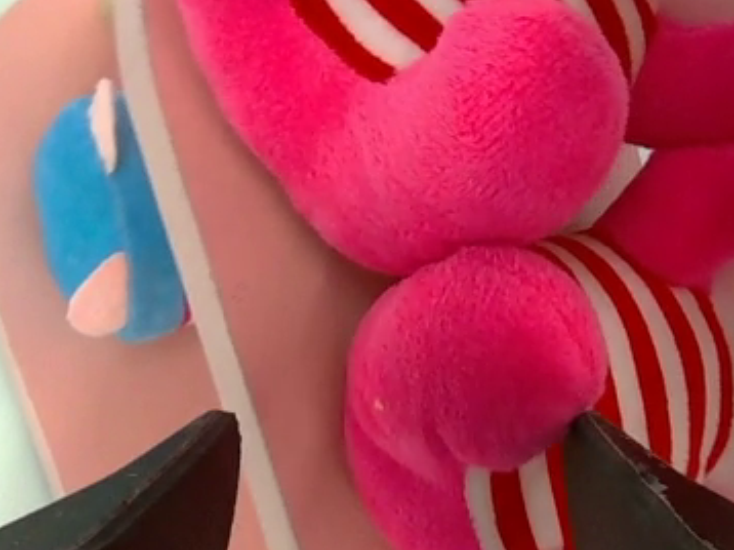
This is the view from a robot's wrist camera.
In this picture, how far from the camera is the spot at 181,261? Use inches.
7.5 in
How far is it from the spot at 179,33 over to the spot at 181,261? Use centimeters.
5.0 cm
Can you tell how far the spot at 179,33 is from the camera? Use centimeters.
18.0 cm
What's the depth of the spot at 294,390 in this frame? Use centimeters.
19.0 cm
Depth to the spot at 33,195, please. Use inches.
12.5 in
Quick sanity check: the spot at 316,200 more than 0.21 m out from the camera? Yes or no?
No
